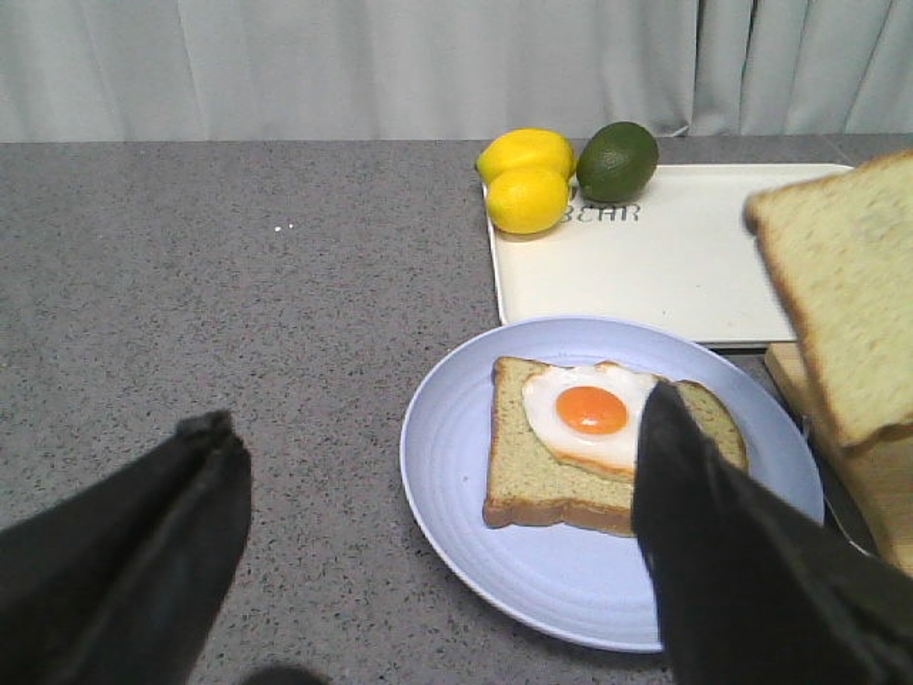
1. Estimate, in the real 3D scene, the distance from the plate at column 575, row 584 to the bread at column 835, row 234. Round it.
8 inches.
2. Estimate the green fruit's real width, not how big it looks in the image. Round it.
3 inches.
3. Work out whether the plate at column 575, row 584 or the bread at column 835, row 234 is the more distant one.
The plate.
